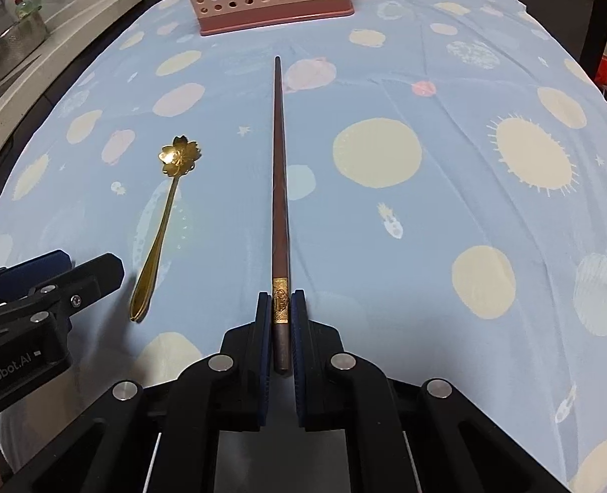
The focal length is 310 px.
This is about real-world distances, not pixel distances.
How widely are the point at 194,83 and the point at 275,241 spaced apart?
0.603 ft

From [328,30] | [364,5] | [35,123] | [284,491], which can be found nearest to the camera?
[284,491]

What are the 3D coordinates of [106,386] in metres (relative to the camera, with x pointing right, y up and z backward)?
(-0.097, -0.073, -0.122)

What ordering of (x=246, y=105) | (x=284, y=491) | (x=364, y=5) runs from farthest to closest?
(x=364, y=5)
(x=246, y=105)
(x=284, y=491)

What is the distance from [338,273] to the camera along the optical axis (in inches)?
5.36

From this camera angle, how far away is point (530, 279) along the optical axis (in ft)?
0.387

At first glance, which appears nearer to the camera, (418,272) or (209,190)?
(418,272)

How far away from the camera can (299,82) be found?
0.678ft

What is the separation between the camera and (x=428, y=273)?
12.9cm

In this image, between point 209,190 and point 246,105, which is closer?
point 209,190

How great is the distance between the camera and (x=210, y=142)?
7.45 inches

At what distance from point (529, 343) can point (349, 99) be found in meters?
0.179

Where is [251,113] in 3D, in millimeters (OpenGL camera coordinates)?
(-35, 91, -196)

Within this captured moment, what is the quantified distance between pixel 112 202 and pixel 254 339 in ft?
0.512

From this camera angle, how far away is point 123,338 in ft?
0.439

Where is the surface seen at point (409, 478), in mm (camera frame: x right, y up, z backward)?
(20, -43, -43)

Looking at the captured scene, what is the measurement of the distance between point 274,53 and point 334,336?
0.244 m

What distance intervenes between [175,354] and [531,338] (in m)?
0.161

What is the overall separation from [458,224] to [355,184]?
0.186 feet

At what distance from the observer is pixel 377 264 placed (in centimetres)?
13.5

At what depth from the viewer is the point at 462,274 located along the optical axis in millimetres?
126

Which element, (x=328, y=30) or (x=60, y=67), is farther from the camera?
(x=60, y=67)

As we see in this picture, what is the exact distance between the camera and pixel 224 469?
0.100 metres
